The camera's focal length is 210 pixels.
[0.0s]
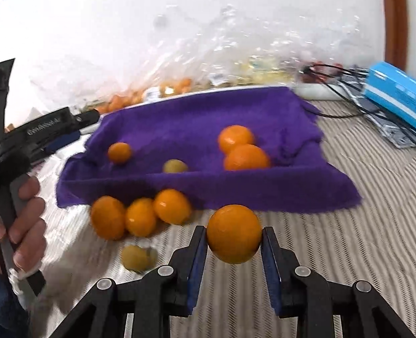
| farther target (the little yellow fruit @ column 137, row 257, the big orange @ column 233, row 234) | The little yellow fruit |
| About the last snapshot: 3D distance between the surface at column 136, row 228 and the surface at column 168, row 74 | 38.0 cm |
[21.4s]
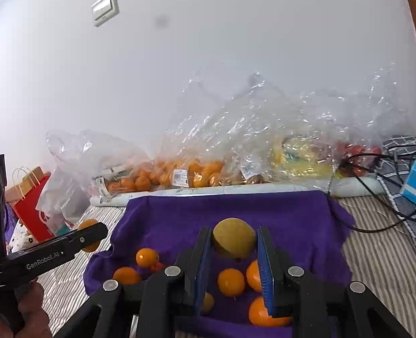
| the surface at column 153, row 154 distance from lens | 55.1 cm |
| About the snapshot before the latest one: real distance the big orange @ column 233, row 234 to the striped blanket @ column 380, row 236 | 14.2 cm |
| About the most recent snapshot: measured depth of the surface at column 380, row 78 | 27.9 cm |
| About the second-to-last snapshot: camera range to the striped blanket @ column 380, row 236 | 12.4 cm |
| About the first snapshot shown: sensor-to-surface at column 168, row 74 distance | 44.0 cm |
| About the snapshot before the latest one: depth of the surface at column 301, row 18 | 35.1 cm |
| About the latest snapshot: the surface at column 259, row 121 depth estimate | 38.4 cm |
